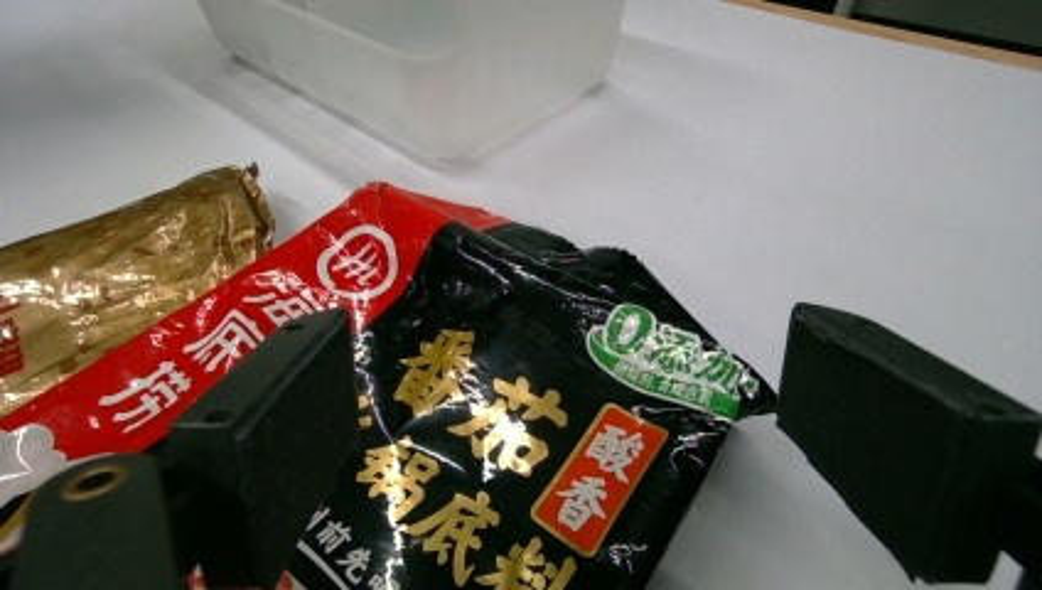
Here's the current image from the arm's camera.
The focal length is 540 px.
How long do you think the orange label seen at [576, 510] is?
3 centimeters
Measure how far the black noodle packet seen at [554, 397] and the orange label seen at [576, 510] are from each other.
3 centimeters
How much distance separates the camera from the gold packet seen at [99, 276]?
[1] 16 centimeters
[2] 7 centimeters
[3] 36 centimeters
[1] 16 centimeters
